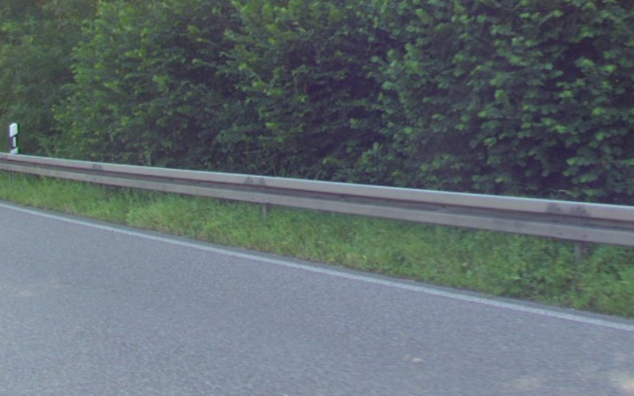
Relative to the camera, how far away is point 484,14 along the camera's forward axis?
851cm

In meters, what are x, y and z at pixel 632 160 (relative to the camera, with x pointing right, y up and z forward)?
(3.13, 0.35, 7.63)

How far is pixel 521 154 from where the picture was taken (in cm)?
881

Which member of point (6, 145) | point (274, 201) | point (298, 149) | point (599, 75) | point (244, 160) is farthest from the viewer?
point (6, 145)

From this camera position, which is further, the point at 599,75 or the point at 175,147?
the point at 175,147

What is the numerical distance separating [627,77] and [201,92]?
6.67 m

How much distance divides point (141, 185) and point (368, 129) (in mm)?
3292

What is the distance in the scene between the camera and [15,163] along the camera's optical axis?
14.9m

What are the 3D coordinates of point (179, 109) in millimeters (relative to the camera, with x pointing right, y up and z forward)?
(-2192, 1384, 12633)

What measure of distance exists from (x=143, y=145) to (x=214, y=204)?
3.29m

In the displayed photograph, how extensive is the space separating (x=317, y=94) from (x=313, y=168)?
104 cm

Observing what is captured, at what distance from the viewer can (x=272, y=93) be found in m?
10.5

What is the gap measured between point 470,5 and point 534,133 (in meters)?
1.64

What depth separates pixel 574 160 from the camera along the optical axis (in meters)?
7.49

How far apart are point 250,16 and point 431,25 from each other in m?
3.92

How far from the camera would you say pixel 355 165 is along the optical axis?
10.8 m

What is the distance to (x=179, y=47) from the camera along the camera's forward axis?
13318 mm

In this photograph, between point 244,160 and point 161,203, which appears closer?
point 161,203

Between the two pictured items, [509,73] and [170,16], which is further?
[170,16]

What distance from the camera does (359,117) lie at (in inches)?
439

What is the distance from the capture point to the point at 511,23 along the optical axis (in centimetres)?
826

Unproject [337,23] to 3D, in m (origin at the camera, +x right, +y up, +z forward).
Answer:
(0.28, 2.33, 10.56)

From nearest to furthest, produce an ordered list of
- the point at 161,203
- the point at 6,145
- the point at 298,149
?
the point at 298,149 < the point at 161,203 < the point at 6,145
